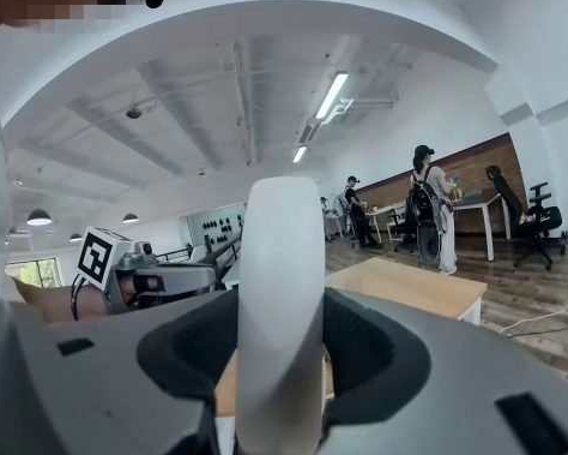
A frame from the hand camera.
<question>For this photo, is the handset @ (283, 259) or pixel (433, 243) closer to the camera?</question>
<answer>handset @ (283, 259)</answer>
<question>how far is pixel (266, 41) from the handset @ (283, 259) in real life
[m]</question>
<answer>2.89</answer>
<question>Please compute the straight-line distance between pixel (264, 102) and pixel (249, 297). [m]</question>
<answer>3.90</answer>
<question>How far does pixel (153, 197) lie from the point of view of this shot? [m]</question>
<answer>5.49</answer>
<question>I'd like to know which is nearer the camera: pixel (224, 61) or pixel (249, 297).</question>
<answer>pixel (249, 297)</answer>
<question>Compute the depth difference, pixel (264, 102) minus pixel (266, 41). [m]</question>
<answer>1.42</answer>
<question>What's the distance from my viewpoint to pixel (394, 174)? [m]</question>
<answer>3.58</answer>
